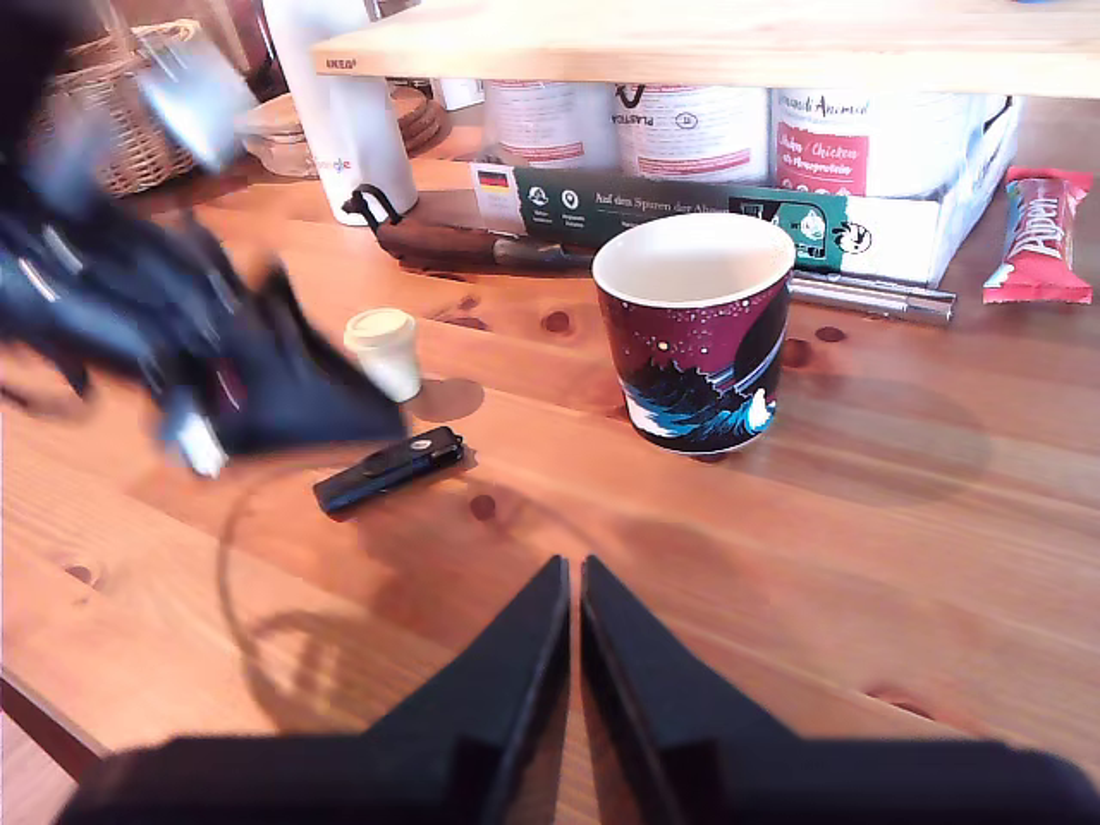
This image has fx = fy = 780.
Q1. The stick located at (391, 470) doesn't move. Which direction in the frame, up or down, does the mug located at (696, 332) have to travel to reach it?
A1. Down

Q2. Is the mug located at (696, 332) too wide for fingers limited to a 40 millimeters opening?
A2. Yep

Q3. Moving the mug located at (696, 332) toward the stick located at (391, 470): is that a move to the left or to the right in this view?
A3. Left

